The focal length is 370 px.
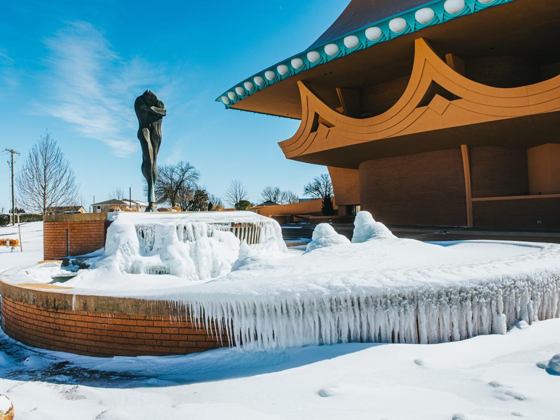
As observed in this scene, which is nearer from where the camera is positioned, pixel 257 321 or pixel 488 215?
pixel 257 321

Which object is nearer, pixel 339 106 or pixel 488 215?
pixel 488 215

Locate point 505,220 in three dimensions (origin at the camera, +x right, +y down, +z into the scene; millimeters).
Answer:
(9563, 441, 15372)

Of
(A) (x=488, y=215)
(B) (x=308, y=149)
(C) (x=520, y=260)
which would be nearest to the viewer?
(C) (x=520, y=260)

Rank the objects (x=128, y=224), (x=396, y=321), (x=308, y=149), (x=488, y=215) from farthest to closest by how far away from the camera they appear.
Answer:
(x=308, y=149) > (x=488, y=215) > (x=128, y=224) > (x=396, y=321)

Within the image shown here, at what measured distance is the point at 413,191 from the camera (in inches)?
712

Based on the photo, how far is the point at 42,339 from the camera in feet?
14.4

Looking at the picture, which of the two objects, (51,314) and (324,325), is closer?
(324,325)

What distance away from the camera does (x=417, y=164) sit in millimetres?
18021

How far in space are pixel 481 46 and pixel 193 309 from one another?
16.6 m

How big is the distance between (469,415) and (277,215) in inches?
1062

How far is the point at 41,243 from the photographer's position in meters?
19.8

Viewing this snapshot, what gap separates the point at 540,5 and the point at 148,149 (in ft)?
43.5

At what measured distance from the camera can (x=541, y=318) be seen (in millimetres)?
3882

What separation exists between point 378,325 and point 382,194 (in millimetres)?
16748

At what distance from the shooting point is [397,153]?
60.6ft

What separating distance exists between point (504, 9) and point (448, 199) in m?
7.83

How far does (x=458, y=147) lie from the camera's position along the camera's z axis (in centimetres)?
1658

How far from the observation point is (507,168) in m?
16.2

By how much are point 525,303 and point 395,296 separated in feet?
4.79

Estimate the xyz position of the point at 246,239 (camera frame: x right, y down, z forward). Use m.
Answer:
(-0.76, 0.66, 8.41)

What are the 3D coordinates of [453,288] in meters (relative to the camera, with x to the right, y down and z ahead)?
(1.66, 0.76, 3.49)

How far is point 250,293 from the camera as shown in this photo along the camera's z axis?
3.64 m
